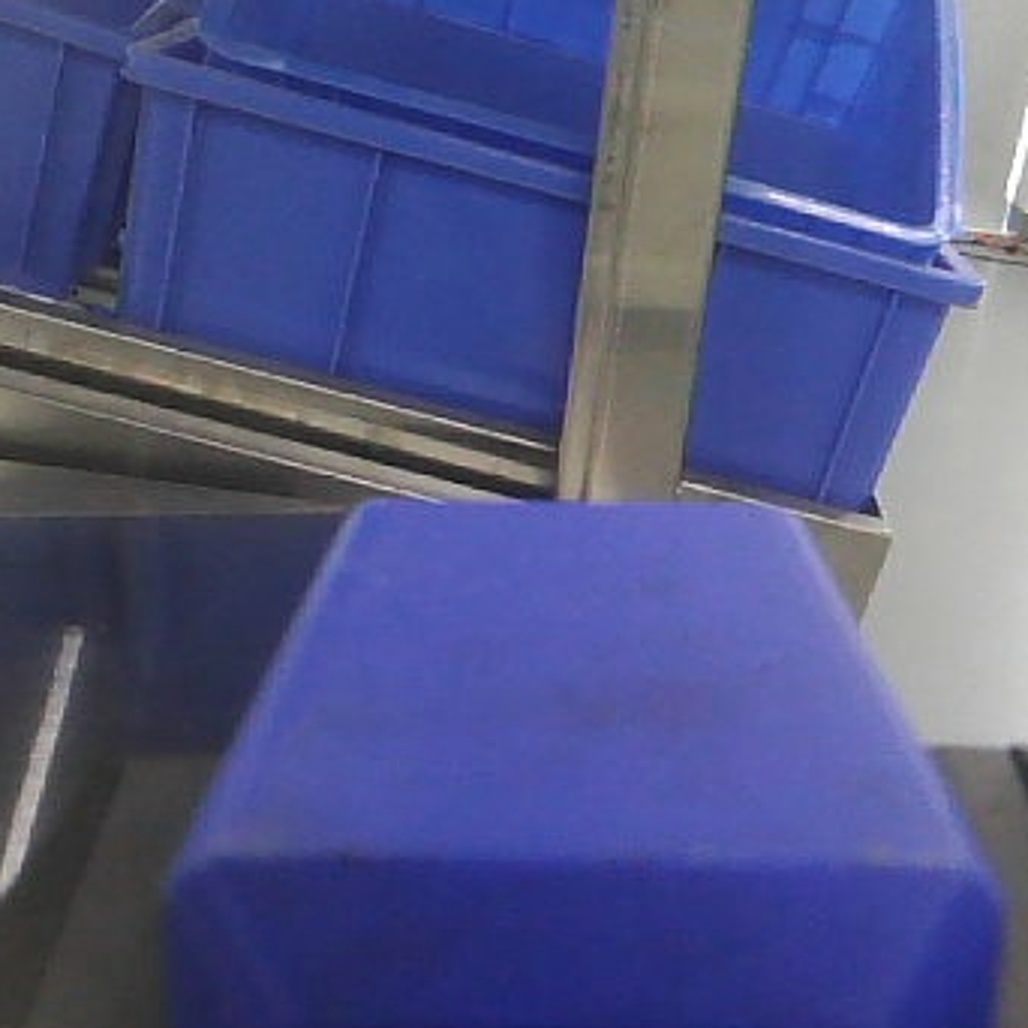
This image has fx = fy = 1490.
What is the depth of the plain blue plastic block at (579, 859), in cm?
7.1
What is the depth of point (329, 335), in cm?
84.0
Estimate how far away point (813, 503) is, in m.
0.850
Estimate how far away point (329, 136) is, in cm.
79.5
